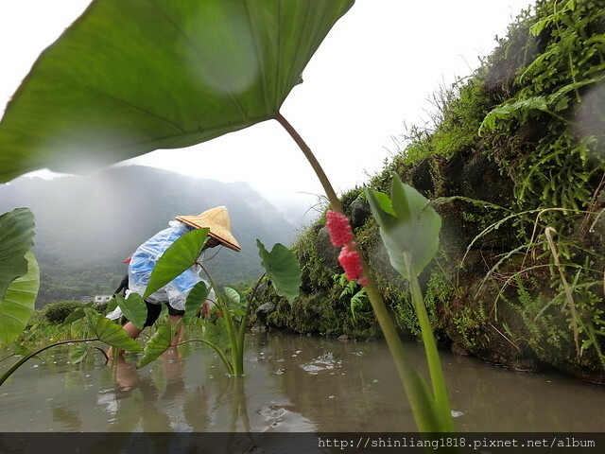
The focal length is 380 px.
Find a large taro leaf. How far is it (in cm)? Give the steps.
Position in the image: (406, 226)
Edge pixels: (393, 173), (421, 271)
Size in pixels = sqrt((421 - 393)^2 + (271 - 173)^2) = 102 px
True size ≈ 16.4 cm
Depth = focal length * true size / size in pixels = 380 * 16.4 / 102 = 61.1 cm
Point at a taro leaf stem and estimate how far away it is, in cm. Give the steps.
Position in the image: (383, 314)
Edge pixels: (278, 113), (437, 430)
Size in pixels = sqrt((437 - 278)^2 + (430 - 113)^2) = 355 px
True size ≈ 49.2 cm
Depth = focal length * true size / size in pixels = 380 * 49.2 / 355 = 52.7 cm
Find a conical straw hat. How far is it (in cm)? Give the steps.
Position in the image: (214, 225)
Edge pixels: (177, 216), (239, 247)
Size in pixels = sqrt((239 - 177)^2 + (247 - 216)^2) = 69 px
True size ≈ 44.4 cm
Depth = focal length * true size / size in pixels = 380 * 44.4 / 69 = 244.5 cm
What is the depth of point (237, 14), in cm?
47.6
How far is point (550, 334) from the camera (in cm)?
113.8
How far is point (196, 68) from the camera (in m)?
0.494
